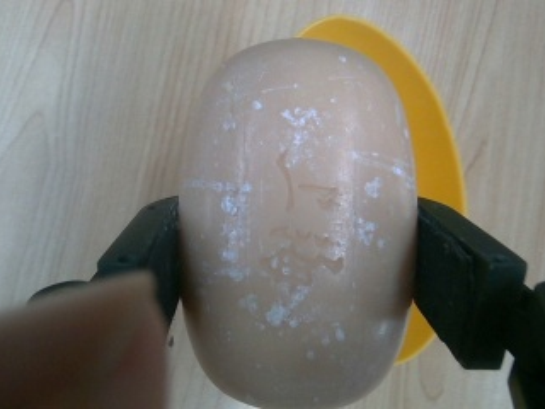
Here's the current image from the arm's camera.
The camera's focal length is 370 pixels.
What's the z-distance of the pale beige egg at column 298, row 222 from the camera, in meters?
Close to 0.072 m.
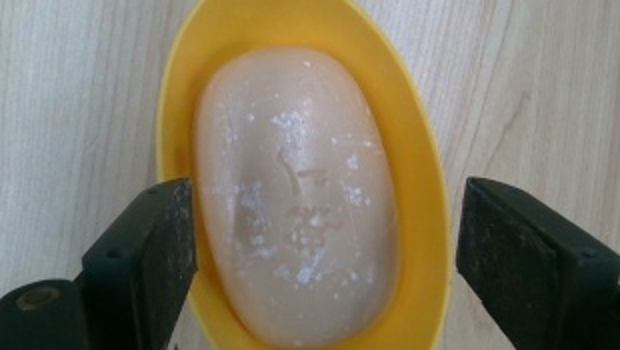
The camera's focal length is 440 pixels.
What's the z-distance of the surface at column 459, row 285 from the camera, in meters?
Close to 0.175 m.
